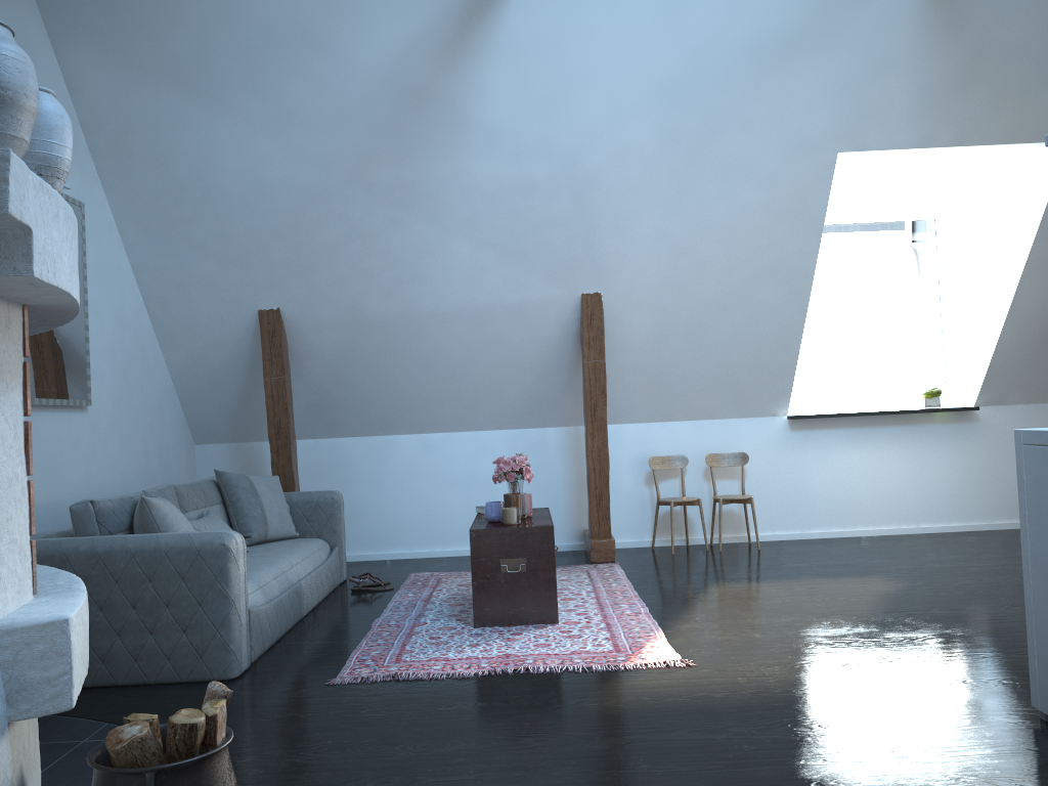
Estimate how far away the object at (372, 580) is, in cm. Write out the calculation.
Opposite edges: (353, 587), (390, 584)
True size ≈ 24.2 cm
Size in pixels = sqrt((390 - 353)^2 + (587 - 584)^2) = 37 px
Focal length ≈ 910 px
Distance from the camera = focal length * true size / size in pixels = 910 * 24.2 / 37 = 595.2 cm
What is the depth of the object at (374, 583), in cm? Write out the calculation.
Opposite edges: (349, 582), (390, 582)
True size ≈ 25.9 cm
Size in pixels = 390 - 349 = 41 px
Distance from the camera = focal length * true size / size in pixels = 910 * 25.9 / 41 = 574.9 cm
